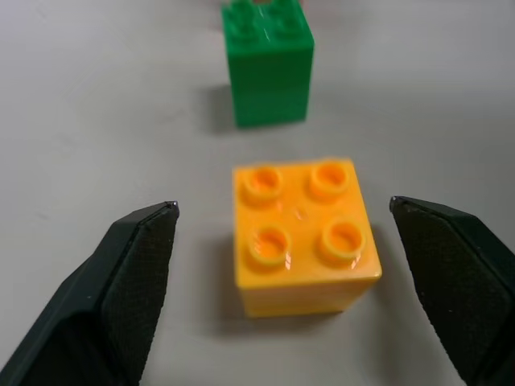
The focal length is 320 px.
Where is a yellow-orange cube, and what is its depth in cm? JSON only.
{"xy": [305, 236], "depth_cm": 7.8}
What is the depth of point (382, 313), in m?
0.091
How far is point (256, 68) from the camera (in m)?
0.109
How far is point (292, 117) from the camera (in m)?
0.129
